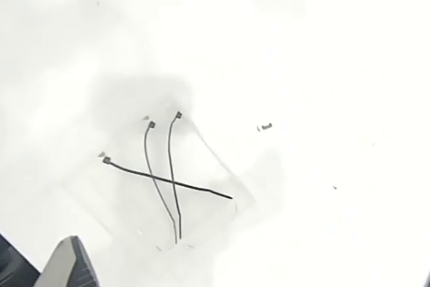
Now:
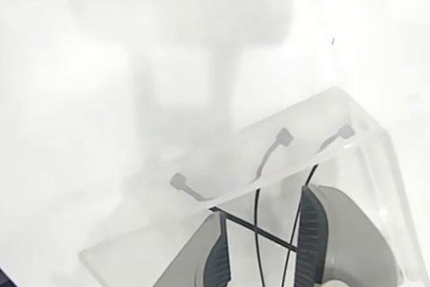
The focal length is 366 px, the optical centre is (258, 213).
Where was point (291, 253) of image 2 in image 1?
[175, 186]
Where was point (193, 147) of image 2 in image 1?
[108, 140]
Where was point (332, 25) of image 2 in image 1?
[155, 70]
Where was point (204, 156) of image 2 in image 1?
[115, 144]
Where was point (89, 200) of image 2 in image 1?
[60, 184]
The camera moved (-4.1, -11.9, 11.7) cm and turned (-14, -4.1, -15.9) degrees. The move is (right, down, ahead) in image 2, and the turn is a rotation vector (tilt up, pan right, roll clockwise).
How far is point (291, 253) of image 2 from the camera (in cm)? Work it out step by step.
Same point in image 1: (175, 186)
Lens distortion: small
With the camera's turn undone = (175, 186) rotated by (14, 4.1, 15.9) degrees = (222, 75)
Parallax in y = 75 − 253 = -178 px
Pixels from centre = 75 − 213 = -138 px
Depth = (focal length × move down − pixels from centre × move ahead) ÷ parallax = (366 × (-11.9) − (-138) × 11.7) ÷ (-178) = (-4355.4 − (-1614.6)) ÷ (-178) = -2740.8 ÷ (-178) = 15.4 cm
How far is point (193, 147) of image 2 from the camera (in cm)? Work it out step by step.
Same point in image 1: (108, 140)
Lens distortion: small
With the camera's turn undone = (108, 140) rotated by (14, 4.1, 15.9) degrees = (165, 5)
Parallax in y = 5 − 147 = -142 px
Pixels from centre = 5 − 213 = -208 px
Depth = (focal length × move down − pixels from centre × move ahead) ÷ parallax = (366 × (-11.9) − (-208) × 11.7) ÷ (-142) = (-4355.4 − (-2433.6)) ÷ (-142) = -1921.8 ÷ (-142) = 13.5 cm
